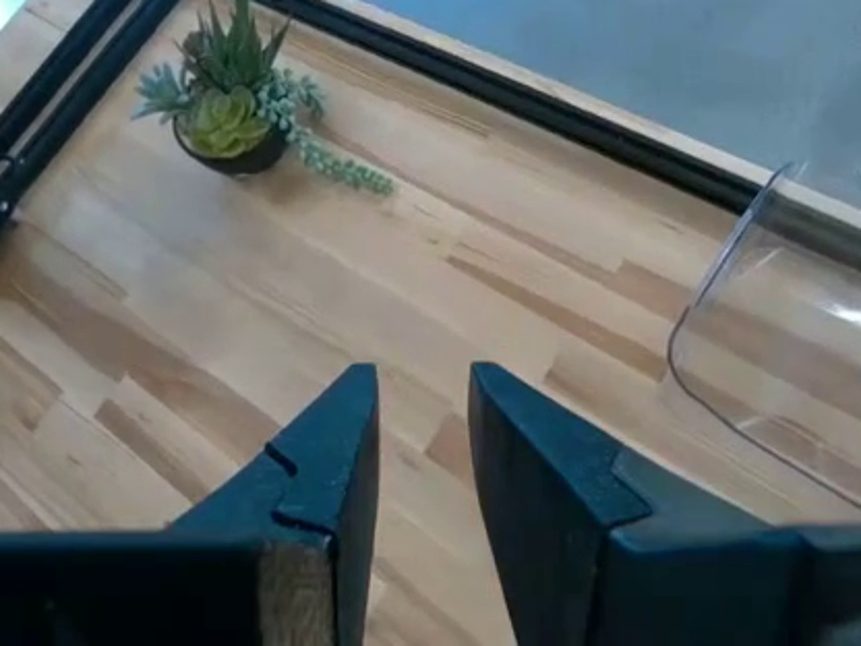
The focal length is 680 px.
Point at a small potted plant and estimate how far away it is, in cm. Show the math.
Location: (236, 104)
Edges: (178, 43), (341, 181)
Size in the image = √((341 − 178)² + (181 − 43)²) = 214 px
Physical size ≈ 17.5 cm
Depth = focal length × physical size / size in the image = 680 × 17.5 / 214 = 55.6 cm
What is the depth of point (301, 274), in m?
0.567
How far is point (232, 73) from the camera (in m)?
0.542
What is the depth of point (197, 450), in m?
0.536
